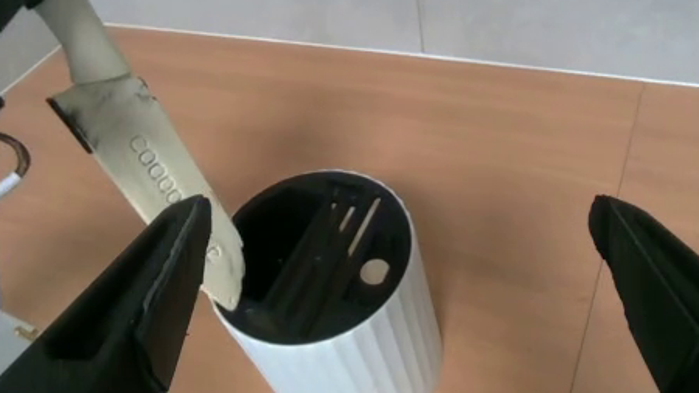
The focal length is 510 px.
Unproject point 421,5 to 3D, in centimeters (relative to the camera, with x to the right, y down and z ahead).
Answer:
(10.3, -27.0, 72.6)

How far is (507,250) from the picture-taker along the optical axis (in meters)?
0.566

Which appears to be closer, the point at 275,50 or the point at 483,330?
the point at 483,330

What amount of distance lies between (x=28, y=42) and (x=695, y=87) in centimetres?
112.6

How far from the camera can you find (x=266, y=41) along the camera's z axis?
0.929 meters

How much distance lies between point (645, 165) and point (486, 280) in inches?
9.86

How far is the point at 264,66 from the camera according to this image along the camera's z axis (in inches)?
35.72

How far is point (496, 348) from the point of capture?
488mm

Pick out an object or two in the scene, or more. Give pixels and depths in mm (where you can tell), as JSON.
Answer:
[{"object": "holder", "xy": [344, 354], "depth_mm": 336}, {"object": "knife blade", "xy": [148, 145]}]

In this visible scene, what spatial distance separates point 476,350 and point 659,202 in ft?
0.934

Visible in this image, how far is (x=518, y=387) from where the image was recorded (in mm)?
458

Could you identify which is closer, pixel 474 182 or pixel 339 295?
pixel 339 295

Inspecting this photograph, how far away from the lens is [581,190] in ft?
1.981

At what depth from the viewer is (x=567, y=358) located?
46.6 cm

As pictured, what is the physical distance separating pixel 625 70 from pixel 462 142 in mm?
228

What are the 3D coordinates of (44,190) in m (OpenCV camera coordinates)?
(-0.505, -0.009, 0.850)

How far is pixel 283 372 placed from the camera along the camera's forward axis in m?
0.355

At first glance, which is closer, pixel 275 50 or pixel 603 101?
pixel 603 101
